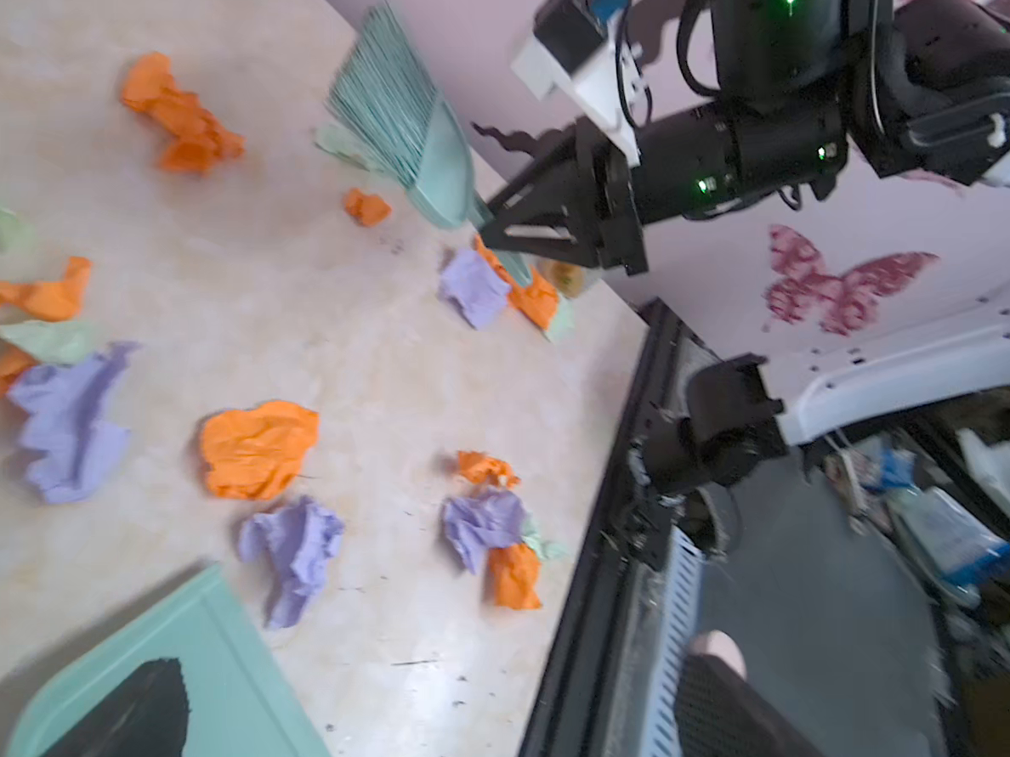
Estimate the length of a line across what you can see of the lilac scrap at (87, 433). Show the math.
Actual size ≈ 6.5 cm
Edge pixels: (72, 366), (99, 486)
Size in the image = √((99 − 72)² + (486 − 366)²) = 123 px
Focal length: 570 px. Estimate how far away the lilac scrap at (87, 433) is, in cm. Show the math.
Distance from the camera = focal length × actual size / size in the image = 570 × 6.5 / 123 = 30.1 cm
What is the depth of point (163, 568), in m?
0.323
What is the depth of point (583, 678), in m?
0.433
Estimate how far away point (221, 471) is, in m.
0.354
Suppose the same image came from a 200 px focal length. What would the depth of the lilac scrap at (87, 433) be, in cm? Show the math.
Distance from the camera = focal length × actual size / size in the image = 200 × 6.5 / 123 = 10.6 cm
